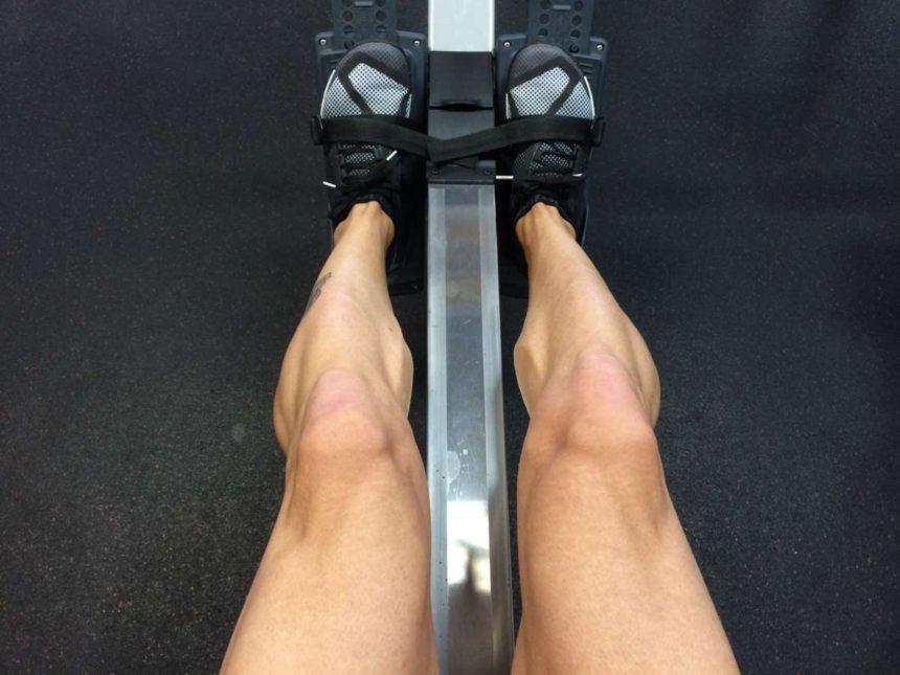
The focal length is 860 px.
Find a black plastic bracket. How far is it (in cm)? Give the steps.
Pixel: (460, 110)
Edge pixels: (459, 51), (462, 182)
Size in pixels = sqrt((462 - 459)^2 + (182 - 51)^2) = 131 px
Real size ≈ 15.0 cm
Distance = focal length * real size / size in pixels = 860 * 15.0 / 131 = 98.5 cm
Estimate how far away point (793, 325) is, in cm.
108.5
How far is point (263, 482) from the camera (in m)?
0.980
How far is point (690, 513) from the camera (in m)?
0.982
